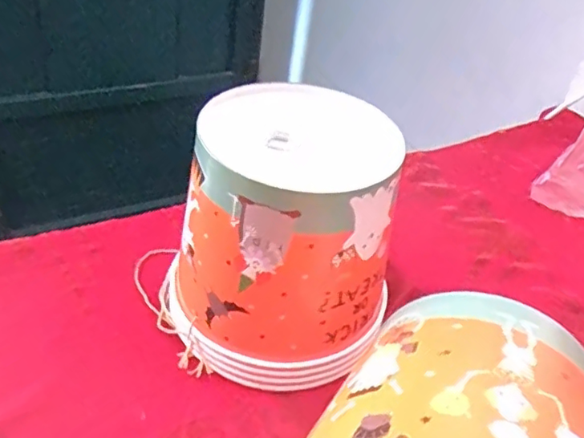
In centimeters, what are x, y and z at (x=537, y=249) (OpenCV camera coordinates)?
(23.8, 3.0, 55.6)

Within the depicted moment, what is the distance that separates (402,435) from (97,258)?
329 millimetres

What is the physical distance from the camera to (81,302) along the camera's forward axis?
43.8 cm

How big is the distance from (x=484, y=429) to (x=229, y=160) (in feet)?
0.650

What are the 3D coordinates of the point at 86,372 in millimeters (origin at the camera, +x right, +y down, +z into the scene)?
(-140, 104, 390)

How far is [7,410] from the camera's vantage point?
0.363m

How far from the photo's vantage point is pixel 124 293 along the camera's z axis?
0.446 metres

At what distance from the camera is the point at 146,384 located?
0.388 meters

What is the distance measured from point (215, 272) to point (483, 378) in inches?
6.95

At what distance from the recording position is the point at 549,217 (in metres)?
0.596

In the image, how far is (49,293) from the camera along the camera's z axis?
1.453 feet

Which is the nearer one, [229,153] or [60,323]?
[229,153]

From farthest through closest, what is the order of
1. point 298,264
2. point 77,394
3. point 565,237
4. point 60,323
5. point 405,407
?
point 565,237 > point 60,323 > point 77,394 > point 298,264 > point 405,407

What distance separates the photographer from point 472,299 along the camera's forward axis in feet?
1.013

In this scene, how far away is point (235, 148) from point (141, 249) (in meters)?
0.180

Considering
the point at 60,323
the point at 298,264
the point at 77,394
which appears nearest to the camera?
the point at 298,264

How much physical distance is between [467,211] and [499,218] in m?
0.033

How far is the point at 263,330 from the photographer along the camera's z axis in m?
0.369

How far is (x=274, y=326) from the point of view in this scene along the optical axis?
366 mm

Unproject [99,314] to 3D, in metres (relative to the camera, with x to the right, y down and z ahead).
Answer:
(-0.145, 0.072, 0.433)

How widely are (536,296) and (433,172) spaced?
0.672 feet

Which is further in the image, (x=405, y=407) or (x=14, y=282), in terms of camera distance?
(x=14, y=282)

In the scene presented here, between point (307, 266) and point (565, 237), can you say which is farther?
point (565, 237)
